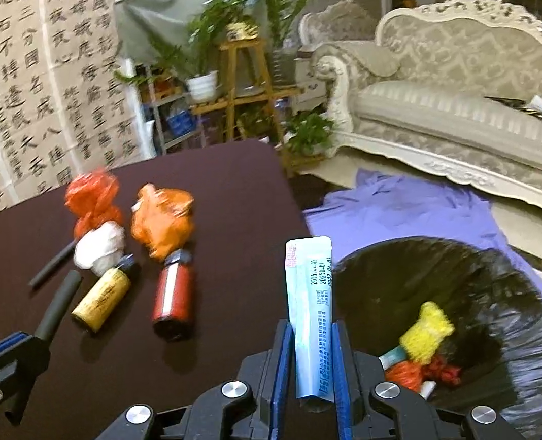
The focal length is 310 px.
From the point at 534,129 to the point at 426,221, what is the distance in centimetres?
71.4

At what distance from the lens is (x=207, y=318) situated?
200 millimetres

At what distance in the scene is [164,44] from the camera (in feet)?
3.99

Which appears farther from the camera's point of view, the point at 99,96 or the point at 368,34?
the point at 368,34

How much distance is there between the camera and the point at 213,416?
6.4 centimetres

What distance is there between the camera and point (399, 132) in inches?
59.57

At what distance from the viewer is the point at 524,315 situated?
0.25m

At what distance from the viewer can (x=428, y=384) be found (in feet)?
1.05

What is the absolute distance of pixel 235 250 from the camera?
25.7cm

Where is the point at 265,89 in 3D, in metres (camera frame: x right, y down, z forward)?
(-0.043, -0.635, 1.439)

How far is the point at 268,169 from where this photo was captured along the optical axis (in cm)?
37.9

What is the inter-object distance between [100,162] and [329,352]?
132.7cm

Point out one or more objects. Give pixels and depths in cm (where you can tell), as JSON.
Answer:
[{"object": "flat pale-blue sachet", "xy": [310, 300], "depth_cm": 12.4}, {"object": "yellow mesh wad", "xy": [428, 333]}]

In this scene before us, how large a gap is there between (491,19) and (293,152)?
1.66 metres

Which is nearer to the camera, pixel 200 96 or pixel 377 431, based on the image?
pixel 377 431

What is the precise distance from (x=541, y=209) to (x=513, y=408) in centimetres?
164.2

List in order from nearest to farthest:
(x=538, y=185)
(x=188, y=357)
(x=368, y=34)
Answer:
(x=188, y=357) < (x=538, y=185) < (x=368, y=34)

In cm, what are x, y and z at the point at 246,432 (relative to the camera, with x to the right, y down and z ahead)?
(-0.7, 5.0, 6.2)
